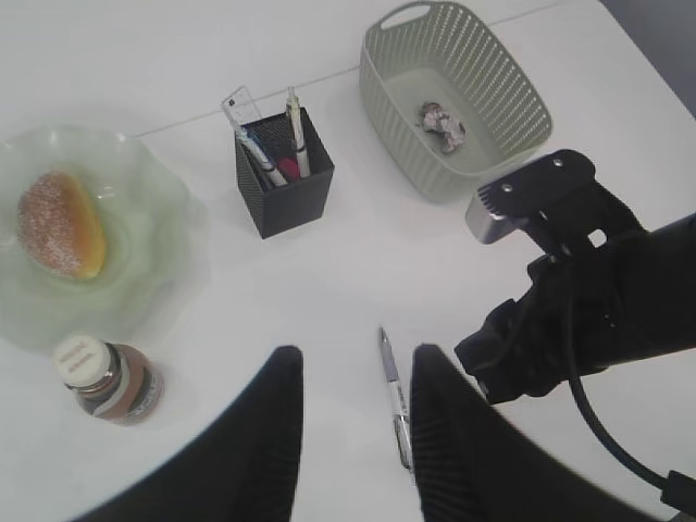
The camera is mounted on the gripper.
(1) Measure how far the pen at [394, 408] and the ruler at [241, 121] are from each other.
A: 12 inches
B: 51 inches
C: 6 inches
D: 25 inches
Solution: A: 12 inches
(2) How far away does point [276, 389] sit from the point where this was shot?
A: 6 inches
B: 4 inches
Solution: B: 4 inches
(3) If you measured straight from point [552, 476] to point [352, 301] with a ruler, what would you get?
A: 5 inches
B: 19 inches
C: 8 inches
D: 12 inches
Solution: B: 19 inches
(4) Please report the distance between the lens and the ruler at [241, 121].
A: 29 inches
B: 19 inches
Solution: B: 19 inches
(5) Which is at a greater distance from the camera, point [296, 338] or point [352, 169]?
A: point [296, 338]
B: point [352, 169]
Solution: B: point [352, 169]
